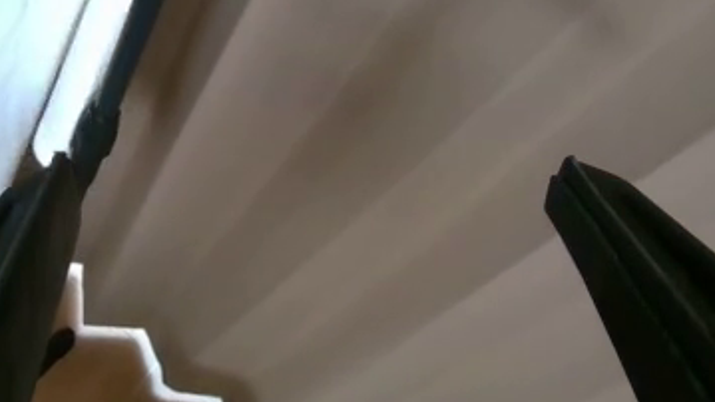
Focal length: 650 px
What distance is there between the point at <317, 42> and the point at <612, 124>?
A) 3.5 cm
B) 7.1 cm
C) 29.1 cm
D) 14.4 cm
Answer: C
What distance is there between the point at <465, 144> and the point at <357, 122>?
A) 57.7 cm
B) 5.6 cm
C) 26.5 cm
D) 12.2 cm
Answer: D
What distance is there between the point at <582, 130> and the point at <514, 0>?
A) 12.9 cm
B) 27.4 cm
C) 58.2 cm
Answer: A
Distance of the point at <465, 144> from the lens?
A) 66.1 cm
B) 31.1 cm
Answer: A
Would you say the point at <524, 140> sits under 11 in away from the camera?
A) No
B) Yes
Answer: A
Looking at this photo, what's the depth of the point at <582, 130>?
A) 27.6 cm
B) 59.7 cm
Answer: B
